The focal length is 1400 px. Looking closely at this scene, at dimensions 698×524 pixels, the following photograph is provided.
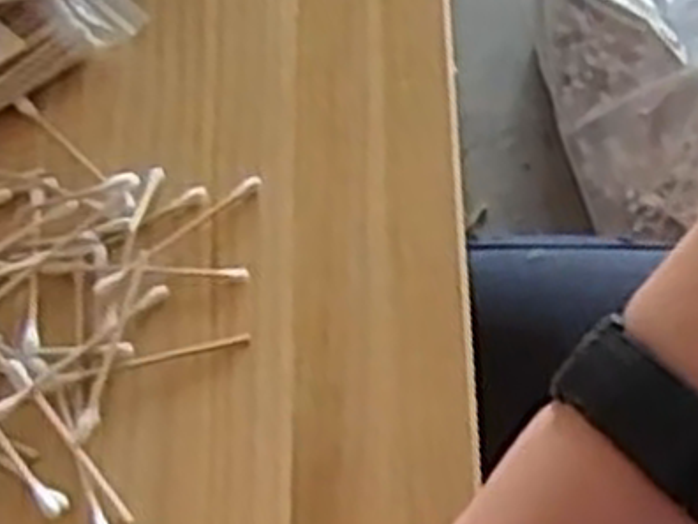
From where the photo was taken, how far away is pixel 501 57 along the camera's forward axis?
3.919 feet

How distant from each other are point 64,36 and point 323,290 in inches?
5.83

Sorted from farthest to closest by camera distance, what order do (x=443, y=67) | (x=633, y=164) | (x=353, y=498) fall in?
(x=633, y=164), (x=443, y=67), (x=353, y=498)

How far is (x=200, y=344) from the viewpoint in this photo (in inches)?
18.83

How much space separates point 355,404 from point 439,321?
0.159 ft

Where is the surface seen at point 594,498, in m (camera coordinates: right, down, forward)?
(0.058, 0.056, 0.325)

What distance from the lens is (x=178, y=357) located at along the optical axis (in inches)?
18.70

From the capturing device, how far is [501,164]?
3.732 ft

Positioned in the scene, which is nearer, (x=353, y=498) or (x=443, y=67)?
(x=353, y=498)

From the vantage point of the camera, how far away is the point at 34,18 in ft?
1.79

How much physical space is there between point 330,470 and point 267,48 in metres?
0.19

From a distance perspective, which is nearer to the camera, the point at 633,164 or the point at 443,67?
the point at 443,67

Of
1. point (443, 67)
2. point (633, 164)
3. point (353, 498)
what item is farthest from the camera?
point (633, 164)

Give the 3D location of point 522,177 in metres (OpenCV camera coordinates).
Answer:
(0.140, -0.068, 1.128)

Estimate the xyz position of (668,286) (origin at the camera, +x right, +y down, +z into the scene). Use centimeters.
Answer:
(7.8, 0.6, 33.9)

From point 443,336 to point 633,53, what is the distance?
55.8cm

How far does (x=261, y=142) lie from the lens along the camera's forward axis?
0.52 m

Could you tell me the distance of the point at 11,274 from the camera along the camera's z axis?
49.1cm

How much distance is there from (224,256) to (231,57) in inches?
3.79

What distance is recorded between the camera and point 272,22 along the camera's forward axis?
22.21 inches

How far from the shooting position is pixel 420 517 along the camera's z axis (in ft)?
1.45

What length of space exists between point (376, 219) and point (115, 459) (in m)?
0.13
